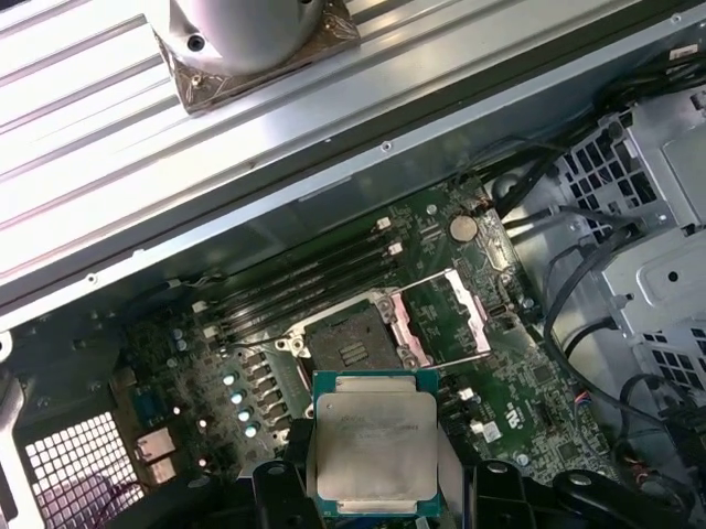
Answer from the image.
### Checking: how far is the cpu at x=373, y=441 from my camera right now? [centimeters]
approximately 15.4 cm

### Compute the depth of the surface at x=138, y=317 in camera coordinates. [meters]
approximately 0.330 m

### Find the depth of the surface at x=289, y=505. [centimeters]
approximately 9.6 cm

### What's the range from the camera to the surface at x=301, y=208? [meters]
approximately 0.247 m

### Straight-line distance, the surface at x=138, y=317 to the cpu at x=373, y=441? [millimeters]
approximately 245 mm

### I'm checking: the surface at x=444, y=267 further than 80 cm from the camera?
no

